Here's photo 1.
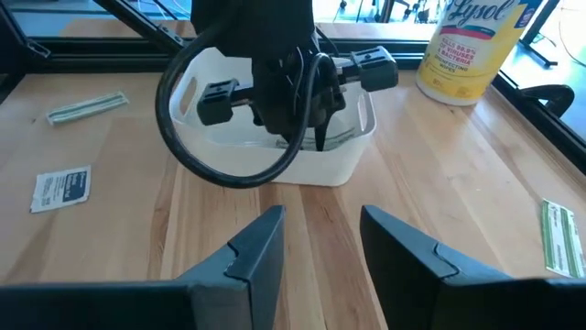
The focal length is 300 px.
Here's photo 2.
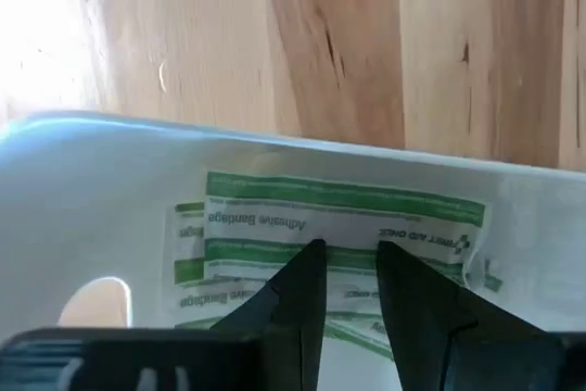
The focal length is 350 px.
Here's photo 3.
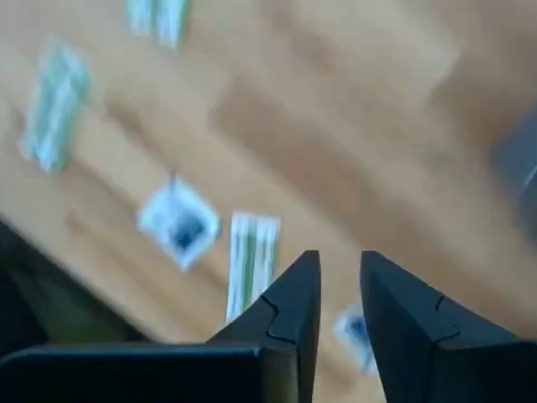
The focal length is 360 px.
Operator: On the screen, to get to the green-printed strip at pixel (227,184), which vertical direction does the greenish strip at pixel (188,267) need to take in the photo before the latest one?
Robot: up
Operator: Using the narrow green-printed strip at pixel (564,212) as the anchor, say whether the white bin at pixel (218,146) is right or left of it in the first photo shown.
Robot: left
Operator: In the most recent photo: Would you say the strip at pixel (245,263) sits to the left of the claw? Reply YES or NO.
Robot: YES
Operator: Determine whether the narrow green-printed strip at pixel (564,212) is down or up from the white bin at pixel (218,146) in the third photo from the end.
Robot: down
